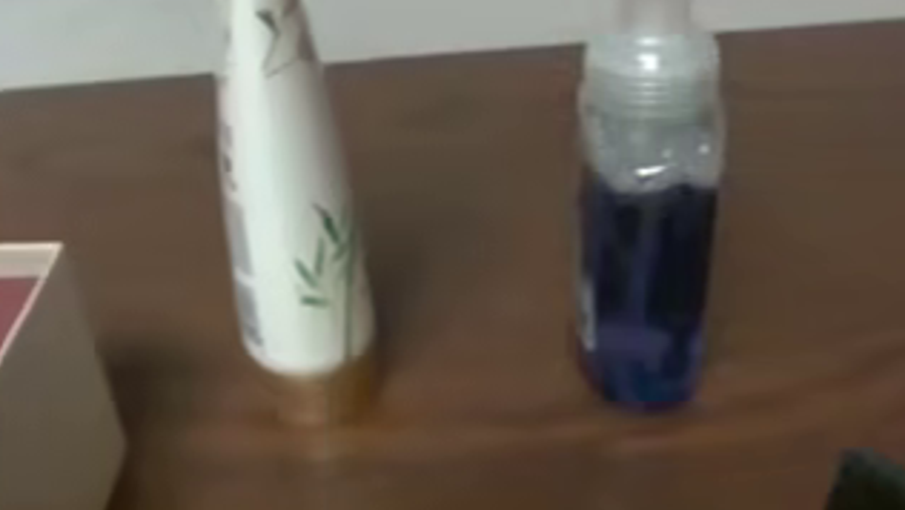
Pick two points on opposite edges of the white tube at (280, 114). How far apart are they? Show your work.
True span ≈ 3.4 cm
Edges: (220, 124), (327, 107)
Span in the image = √((327 − 220)² + (124 − 107)²) = 108 px
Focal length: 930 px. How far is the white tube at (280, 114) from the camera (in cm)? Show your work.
Distance = focal length × true span / span in the image = 930 × 3.4 / 108 = 29.3 cm
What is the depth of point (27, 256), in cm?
29.3
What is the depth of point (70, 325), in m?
0.295
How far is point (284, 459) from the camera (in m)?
0.328
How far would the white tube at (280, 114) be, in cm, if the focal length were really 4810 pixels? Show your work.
Distance = focal length × true span / span in the image = 4810 × 3.4 / 108 = 151.4 cm
